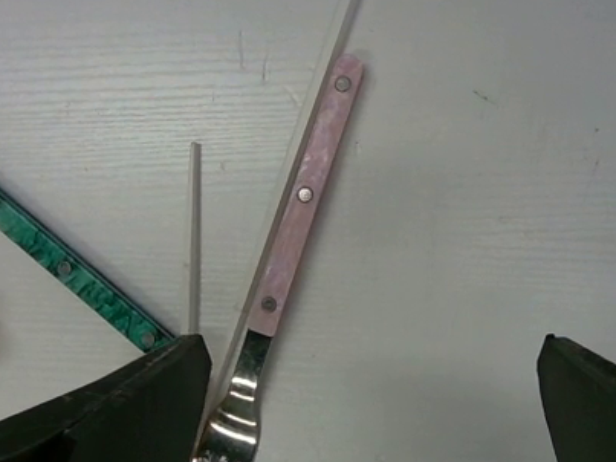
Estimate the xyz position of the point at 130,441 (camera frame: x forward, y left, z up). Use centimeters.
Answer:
(10.5, 3.0, -3.6)

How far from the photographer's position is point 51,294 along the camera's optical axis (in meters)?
0.269

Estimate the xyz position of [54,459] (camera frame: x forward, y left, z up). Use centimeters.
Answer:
(8.2, 3.4, -3.1)

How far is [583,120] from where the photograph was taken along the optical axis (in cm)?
23.0

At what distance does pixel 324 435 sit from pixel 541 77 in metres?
0.170

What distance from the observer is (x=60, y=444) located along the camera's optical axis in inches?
3.31

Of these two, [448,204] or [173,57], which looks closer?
[448,204]

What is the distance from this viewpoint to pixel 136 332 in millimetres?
255

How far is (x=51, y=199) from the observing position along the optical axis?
10.61 inches

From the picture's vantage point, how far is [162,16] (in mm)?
261

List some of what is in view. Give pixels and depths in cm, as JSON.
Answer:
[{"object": "thin stick", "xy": [193, 299], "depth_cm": 25.8}, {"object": "pink-handled fork", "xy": [288, 240], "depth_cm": 24.7}]

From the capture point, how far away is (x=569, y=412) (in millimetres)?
118

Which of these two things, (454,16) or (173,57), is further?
(173,57)

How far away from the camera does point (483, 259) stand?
237 mm

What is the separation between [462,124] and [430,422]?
12.2cm

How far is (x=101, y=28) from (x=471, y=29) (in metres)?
0.153

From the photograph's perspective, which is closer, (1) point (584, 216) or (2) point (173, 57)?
(1) point (584, 216)

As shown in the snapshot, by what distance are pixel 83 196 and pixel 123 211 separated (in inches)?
0.74
